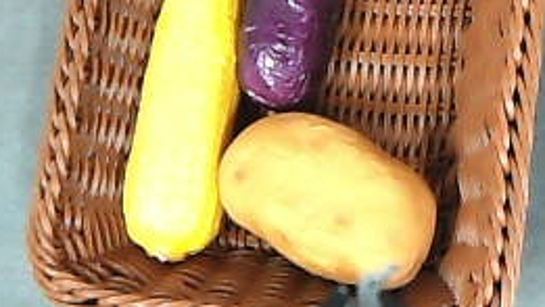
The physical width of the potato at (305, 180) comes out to 5.4 cm.
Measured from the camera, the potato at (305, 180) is 34.9 cm away.
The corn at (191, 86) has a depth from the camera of 38.1 cm.
